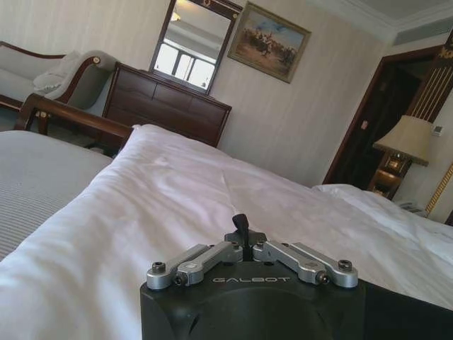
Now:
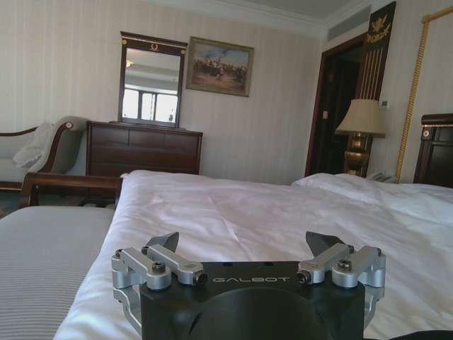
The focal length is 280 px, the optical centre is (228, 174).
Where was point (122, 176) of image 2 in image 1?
[133, 127]
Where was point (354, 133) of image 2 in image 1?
[393, 152]
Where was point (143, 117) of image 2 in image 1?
[176, 76]
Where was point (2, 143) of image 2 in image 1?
[27, 62]
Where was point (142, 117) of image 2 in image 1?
[175, 76]
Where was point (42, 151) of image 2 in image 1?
[63, 80]
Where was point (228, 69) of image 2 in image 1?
[277, 48]
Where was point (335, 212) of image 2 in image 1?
[367, 237]
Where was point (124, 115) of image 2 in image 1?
[156, 67]
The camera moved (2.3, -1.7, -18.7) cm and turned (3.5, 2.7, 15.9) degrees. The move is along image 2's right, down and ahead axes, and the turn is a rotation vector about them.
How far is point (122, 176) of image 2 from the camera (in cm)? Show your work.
Match in image 1: (133, 127)
Lens distortion: small
Without the rotation = (133, 127) rotated by (-3.5, -2.7, -15.9) degrees = (112, 173)
Parallax in x = 112 - 122 = -10 px
Pixels from centre = 112 - 228 = -116 px
Depth = (focal length * move right - pixels from centre * move ahead) / parallax = (280 * 2.3 - (-116) * (-18.7)) / (-10) = (644 - 2169.2) / (-10) = -1525.2 / (-10) = 152.5 cm
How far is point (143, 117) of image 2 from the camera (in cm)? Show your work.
Match in image 1: (176, 76)
Lens distortion: small
Without the rotation = (176, 76) rotated by (-3.5, -2.7, -15.9) degrees = (141, 113)
Parallax in y = 113 - 117 = -4 px, too small to triangulate
Estimated depth ≈ 325.5 cm
